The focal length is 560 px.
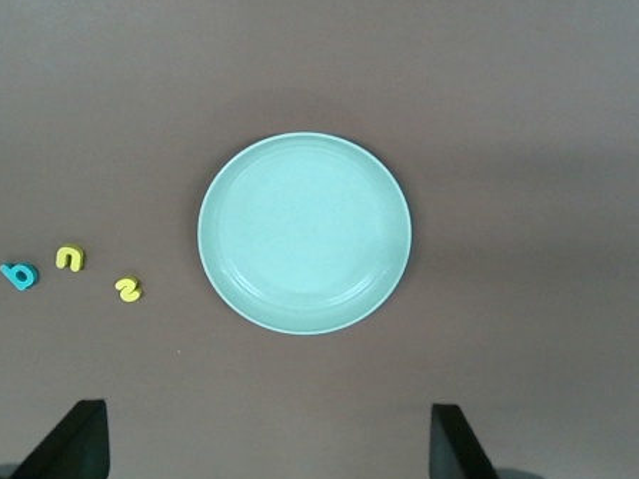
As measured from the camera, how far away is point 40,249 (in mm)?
543

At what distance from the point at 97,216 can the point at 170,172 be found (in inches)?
3.40

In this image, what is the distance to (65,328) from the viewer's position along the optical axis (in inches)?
22.51

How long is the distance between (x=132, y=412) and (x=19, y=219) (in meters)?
0.24

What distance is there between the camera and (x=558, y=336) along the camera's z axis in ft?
1.89

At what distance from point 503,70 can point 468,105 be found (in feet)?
0.14

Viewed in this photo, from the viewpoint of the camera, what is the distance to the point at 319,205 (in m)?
0.53

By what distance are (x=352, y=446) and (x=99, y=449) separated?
512 mm

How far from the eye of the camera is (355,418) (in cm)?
60.9

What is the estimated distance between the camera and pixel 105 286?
1.827 ft

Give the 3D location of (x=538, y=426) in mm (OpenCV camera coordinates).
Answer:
(238, 204, 613)

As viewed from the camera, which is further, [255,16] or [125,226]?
[125,226]

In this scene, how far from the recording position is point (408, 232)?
1.683ft

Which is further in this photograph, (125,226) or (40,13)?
(125,226)

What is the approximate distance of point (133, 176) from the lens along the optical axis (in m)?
0.52

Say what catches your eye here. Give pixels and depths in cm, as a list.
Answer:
- green plate (303, 232): 53.6 cm

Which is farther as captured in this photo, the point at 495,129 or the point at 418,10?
the point at 495,129

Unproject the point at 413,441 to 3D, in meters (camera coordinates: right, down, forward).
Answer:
(0.104, 0.221, 0.618)
